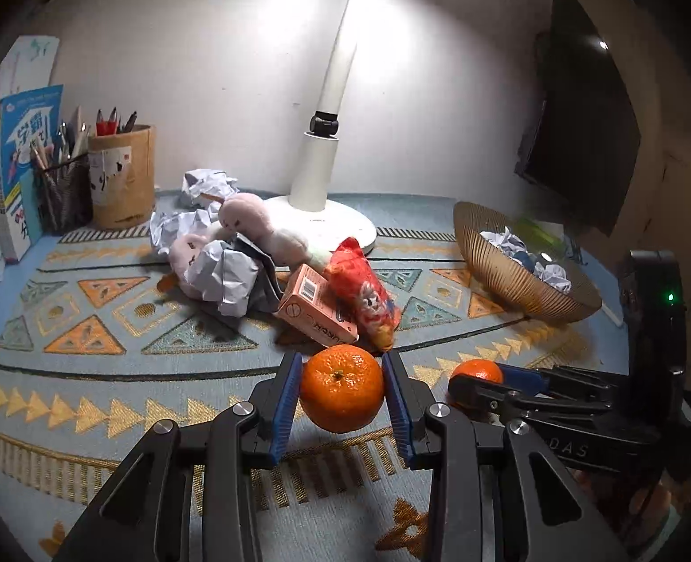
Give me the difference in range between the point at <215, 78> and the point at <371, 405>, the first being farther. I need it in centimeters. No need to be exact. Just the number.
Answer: 16
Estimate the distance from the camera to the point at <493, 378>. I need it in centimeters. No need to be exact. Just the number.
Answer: 15
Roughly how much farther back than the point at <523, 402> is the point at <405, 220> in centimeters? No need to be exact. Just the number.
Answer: 34
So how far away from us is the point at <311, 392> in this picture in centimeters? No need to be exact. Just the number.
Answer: 10
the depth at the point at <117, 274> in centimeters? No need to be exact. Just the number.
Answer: 19
